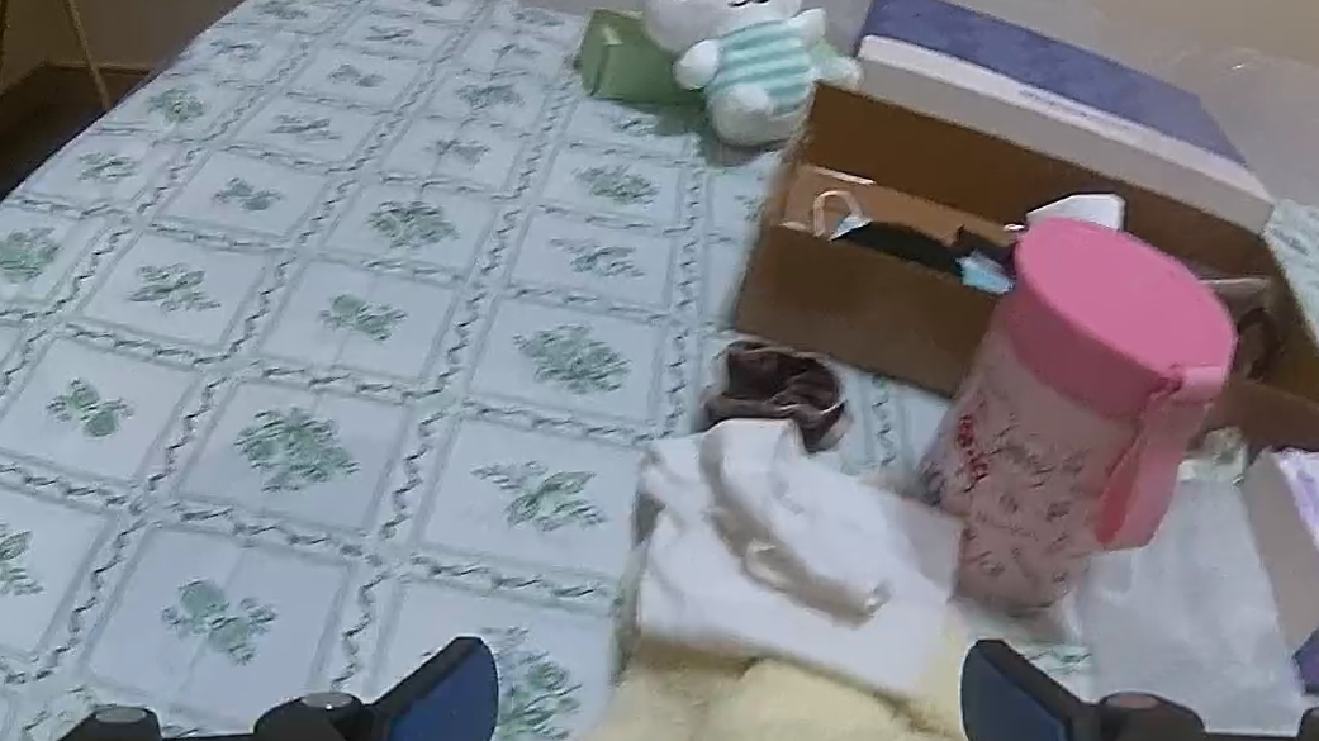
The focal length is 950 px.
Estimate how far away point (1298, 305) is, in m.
0.52
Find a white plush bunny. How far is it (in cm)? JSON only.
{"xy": [738, 23], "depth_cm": 59.5}
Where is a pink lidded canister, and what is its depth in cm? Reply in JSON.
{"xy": [1086, 422], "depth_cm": 31.8}
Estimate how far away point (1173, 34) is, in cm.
130.9
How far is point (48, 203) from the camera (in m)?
0.42
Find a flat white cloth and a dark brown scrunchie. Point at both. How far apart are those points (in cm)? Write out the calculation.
Flat white cloth: pixel (1187, 625), depth ≈ 38.6 cm
Dark brown scrunchie: pixel (772, 390), depth ≈ 40.4 cm
Difference in the image plane ≈ 21.7 cm
Depth difference = 40.4 - 38.6 = 1.8 cm
Total distance = sqrt(difference in the image plane^2 + depth difference^2) = sqrt(21.7^2 + 1.8^2) = 21.8 cm
